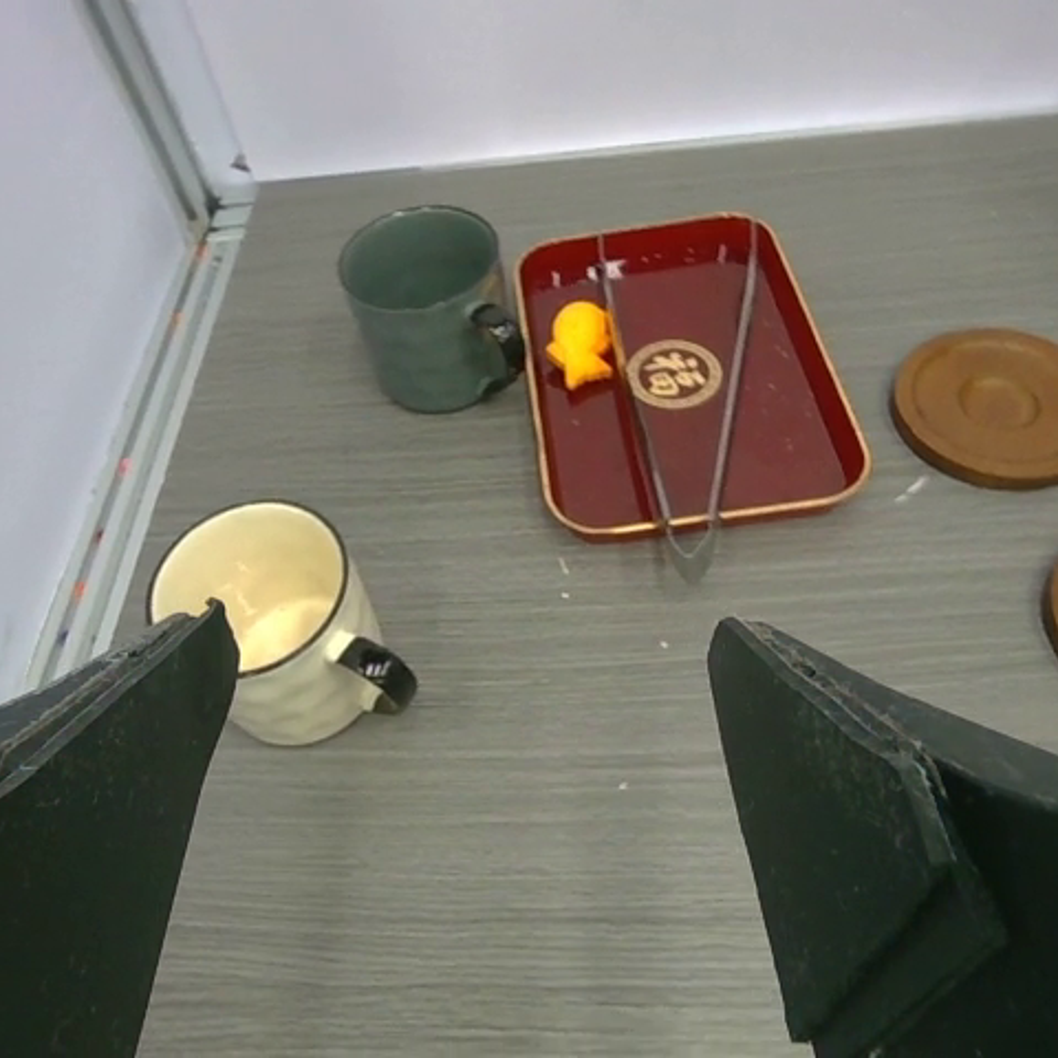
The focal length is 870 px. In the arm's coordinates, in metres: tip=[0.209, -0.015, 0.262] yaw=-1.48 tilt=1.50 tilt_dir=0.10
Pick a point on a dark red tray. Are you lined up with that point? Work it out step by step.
Dark red tray: at (801, 457)
Going straight down, the gripper lands at: (564, 934)
Gap right in the image ≈ 0.140 m
Gap up in the image ≈ 0.230 m
Image right, in the arm's axes = (cos(yaw), sin(yaw)) = (cos(-1.48), sin(-1.48)) = (0.091, -0.996)
Image up, in the arm's axes = (-sin(yaw), cos(yaw)) = (0.996, 0.091)
Move = gap right * image right + gap up * image up = 0.140 * (0.091, -0.996) + 0.230 * (0.996, 0.091) = (0.242, -0.119) m
New position = tip + move = (0.209, -0.015) + (0.242, -0.119) = (0.451, -0.134) m
Distance to move = sqrt(0.242^2 + (-0.119)^2) = 0.270 m
Lined up (within 0.02 m)? 0.270 >= 0.02, so no
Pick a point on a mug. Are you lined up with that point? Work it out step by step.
Mug: at (316, 662)
Going straight down, the gripper lands at: (564, 934)
Gap right in the image ≈ -0.091 m
Gap up in the image ≈ 0.092 m
Image right, in the arm's axes = (cos(yaw), sin(yaw)) = (cos(-1.48), sin(-1.48)) = (0.091, -0.996)
Image up, in the arm's axes = (-sin(yaw), cos(yaw)) = (0.996, 0.091)
Move = gap right * image right + gap up * image up = -0.091 * (0.091, -0.996) + 0.092 * (0.996, 0.091) = (0.083, 0.099) m
New position = tip + move = (0.209, -0.015) + (0.083, 0.099) = (0.292, 0.084) m
Distance to move = sqrt(0.083^2 + 0.099^2) = 0.129 m
Lined up (within 0.02 m)? 0.129 >= 0.02, so no
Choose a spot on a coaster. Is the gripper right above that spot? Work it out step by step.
Coaster: at (1001, 408)
Going straight down, the gripper lands at: (564, 934)
Gap right in the image ≈ 0.250 m
Gap up in the image ≈ 0.248 m
Image right, in the arm's axes = (cos(yaw), sin(yaw)) = (cos(-1.48), sin(-1.48)) = (0.091, -0.996)
Image up, in the arm's axes = (-sin(yaw), cos(yaw)) = (0.996, 0.091)
Move = gap right * image right + gap up * image up = 0.250 * (0.091, -0.996) + 0.248 * (0.996, 0.091) = (0.270, -0.226) m
New position = tip + move = (0.209, -0.015) + (0.270, -0.226) = (0.479, -0.241) m
Distance to move = sqrt(0.270^2 + (-0.226)^2) = 0.352 m
Lined up (within 0.02 m)? 0.352 >= 0.02, so no
